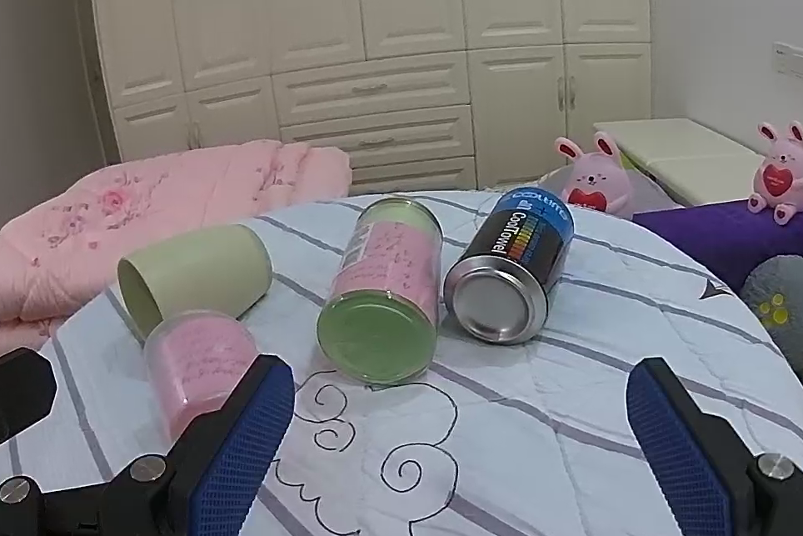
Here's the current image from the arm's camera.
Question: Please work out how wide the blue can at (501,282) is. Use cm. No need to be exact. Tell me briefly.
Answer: Probably around 6 cm.

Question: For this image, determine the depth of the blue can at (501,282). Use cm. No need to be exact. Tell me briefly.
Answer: 29 cm, roughly.

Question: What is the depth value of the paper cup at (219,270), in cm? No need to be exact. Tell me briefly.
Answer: Depth: 33 cm.

